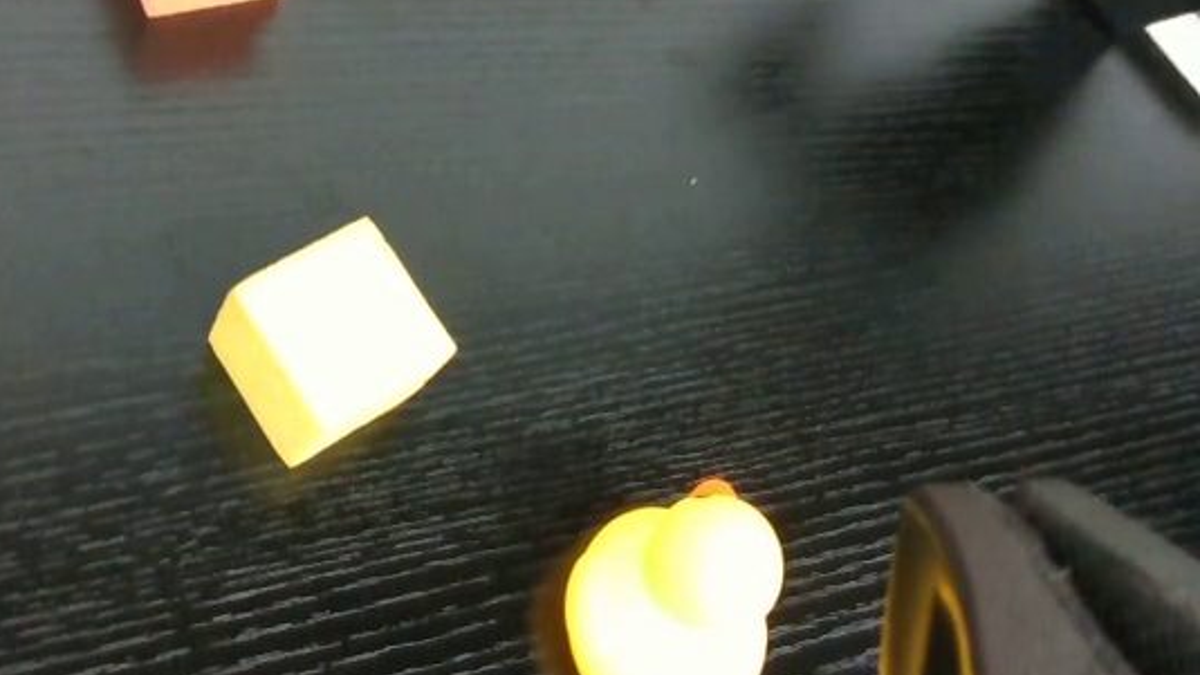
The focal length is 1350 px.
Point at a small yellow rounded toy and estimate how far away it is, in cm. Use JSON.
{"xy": [674, 588], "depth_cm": 29.6}
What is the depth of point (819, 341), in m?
0.376
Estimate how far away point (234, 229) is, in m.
0.338
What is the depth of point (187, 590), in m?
0.298
